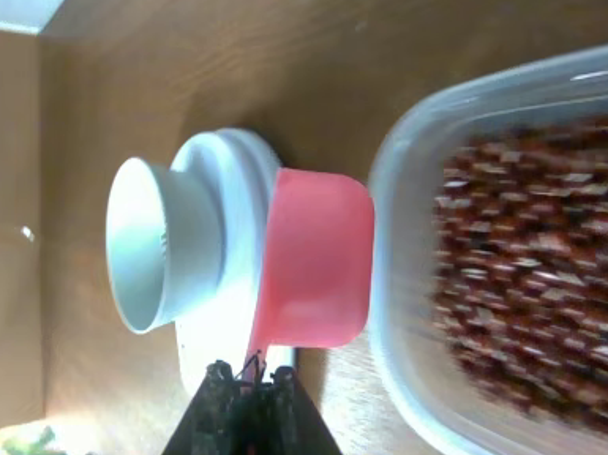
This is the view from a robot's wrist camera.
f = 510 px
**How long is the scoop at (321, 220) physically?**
41 millimetres

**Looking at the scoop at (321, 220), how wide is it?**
25 millimetres

